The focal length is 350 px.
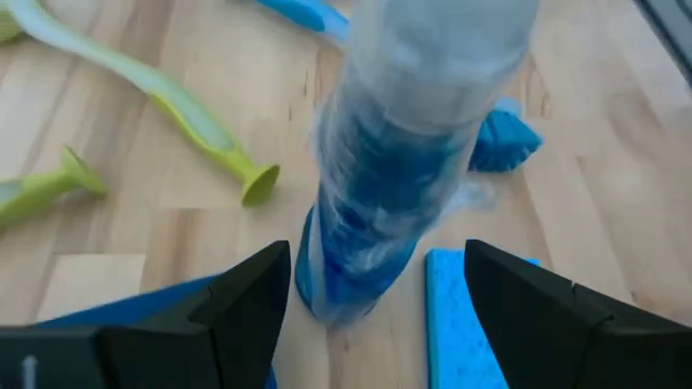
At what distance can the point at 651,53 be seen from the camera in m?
0.327

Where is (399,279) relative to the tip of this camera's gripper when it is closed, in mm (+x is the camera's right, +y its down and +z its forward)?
(18, 26, 84)

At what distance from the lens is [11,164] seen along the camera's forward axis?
192 mm

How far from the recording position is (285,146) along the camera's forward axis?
222 millimetres

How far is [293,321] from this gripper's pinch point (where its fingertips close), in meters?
0.087

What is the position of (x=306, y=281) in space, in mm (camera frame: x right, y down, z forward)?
(-19, 38, 161)

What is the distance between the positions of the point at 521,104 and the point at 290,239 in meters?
0.206

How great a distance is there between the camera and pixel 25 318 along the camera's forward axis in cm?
16.0

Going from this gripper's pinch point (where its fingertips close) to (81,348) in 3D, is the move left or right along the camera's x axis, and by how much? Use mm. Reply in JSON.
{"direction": "left", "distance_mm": 37}

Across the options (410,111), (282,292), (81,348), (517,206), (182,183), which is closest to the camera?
(81,348)

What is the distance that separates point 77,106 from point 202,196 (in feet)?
0.336

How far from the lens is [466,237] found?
0.211 metres

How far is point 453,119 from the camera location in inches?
2.47

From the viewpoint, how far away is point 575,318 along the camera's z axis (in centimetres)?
6.1

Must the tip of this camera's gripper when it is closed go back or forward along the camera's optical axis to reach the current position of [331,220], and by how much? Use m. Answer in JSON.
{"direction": "back", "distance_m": 0.023}

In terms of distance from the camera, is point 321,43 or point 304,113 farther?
point 321,43

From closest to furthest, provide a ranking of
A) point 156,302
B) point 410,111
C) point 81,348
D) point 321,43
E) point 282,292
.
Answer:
point 81,348 → point 410,111 → point 282,292 → point 156,302 → point 321,43

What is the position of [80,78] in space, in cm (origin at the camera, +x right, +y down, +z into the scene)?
(-17.4, -7.7, 22.4)

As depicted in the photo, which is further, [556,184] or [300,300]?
[556,184]

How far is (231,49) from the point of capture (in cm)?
25.4

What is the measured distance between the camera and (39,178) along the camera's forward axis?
17.0 cm

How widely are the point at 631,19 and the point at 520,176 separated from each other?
0.259 m

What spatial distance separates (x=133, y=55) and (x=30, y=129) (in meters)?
0.078

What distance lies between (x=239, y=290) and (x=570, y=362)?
0.065m

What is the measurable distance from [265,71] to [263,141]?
0.060 m

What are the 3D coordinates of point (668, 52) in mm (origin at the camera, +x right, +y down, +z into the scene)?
(305, -139, 331)

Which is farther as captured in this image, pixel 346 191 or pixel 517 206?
pixel 517 206
